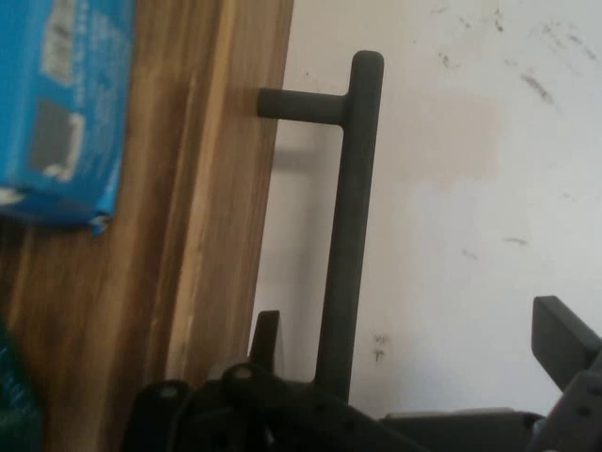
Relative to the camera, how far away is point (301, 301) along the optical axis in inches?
12.43

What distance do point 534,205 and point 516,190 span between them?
0.012 m

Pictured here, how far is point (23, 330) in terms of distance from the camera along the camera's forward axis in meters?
0.182

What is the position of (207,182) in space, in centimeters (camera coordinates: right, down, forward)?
(-3.2, -1.5, 19.5)

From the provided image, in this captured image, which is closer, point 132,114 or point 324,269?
point 132,114

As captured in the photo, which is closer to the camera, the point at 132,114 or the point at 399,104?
the point at 132,114

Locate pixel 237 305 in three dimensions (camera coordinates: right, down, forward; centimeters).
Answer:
(-3.0, 3.8, 26.6)

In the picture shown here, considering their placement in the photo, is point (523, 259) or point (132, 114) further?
point (523, 259)

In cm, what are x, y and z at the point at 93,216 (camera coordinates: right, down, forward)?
(-6.5, -0.3, 17.9)

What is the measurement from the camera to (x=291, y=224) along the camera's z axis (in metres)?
0.324

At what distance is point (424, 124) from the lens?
0.323 metres

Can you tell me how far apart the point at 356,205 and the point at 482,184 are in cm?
9.9

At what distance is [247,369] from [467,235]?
212 mm

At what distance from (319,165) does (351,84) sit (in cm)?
7.3

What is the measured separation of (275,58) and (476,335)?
0.180m

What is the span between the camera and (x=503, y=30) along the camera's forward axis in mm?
328

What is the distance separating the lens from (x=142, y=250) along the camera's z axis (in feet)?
0.619

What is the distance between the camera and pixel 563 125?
0.314 meters

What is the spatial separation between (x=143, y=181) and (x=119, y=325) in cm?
4.8

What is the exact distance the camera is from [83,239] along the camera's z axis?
0.619 ft

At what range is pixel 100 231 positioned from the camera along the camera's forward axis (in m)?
0.187
